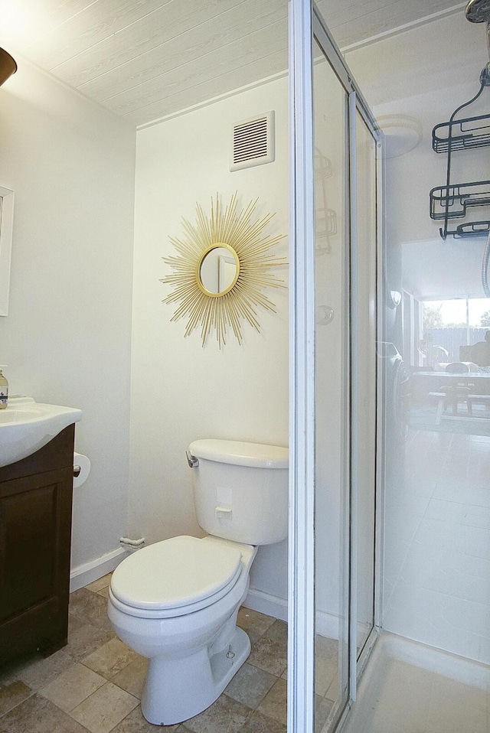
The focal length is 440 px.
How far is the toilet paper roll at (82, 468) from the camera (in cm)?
174.2
